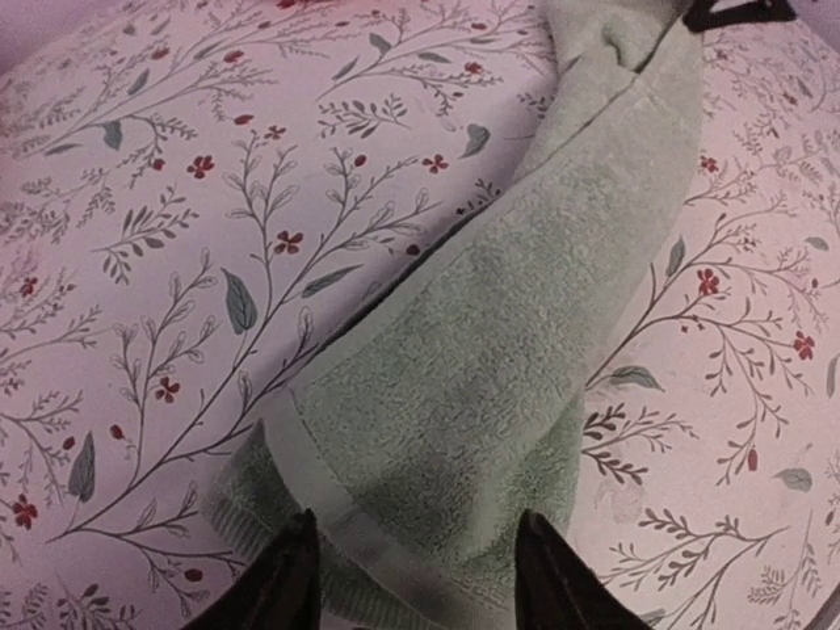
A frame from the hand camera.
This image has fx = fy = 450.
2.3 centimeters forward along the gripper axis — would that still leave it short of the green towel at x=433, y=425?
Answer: yes
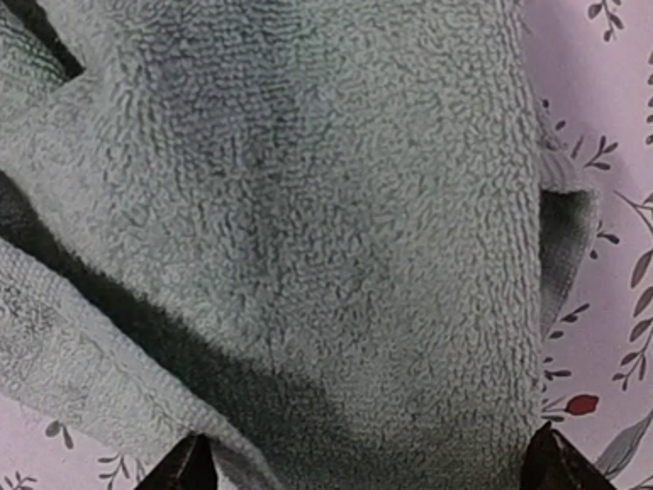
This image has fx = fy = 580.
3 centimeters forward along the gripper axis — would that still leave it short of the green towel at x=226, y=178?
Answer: no
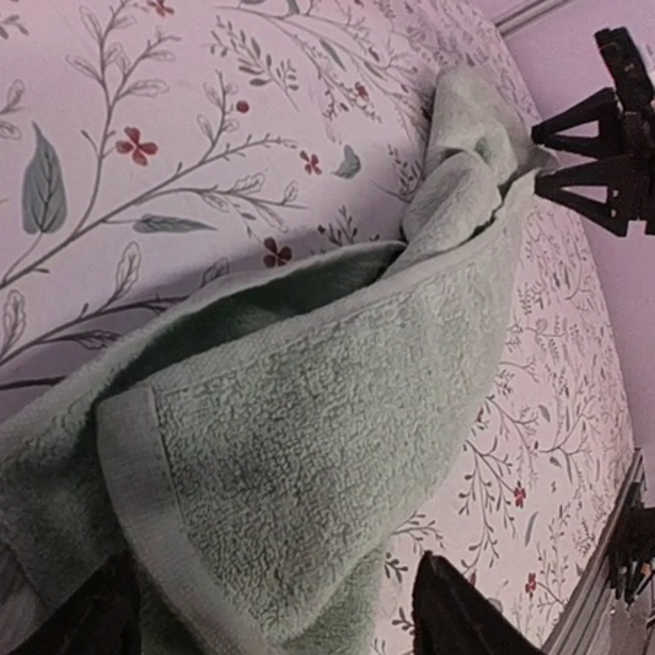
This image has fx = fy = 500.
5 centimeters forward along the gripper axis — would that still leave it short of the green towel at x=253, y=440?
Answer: no
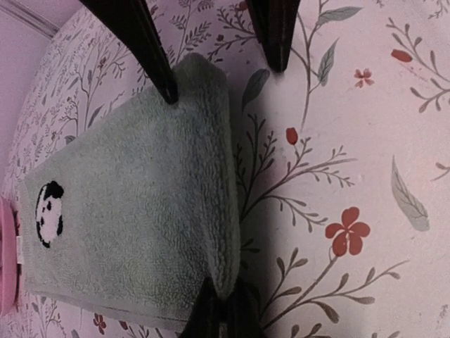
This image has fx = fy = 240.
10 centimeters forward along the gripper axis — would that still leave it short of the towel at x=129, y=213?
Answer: no
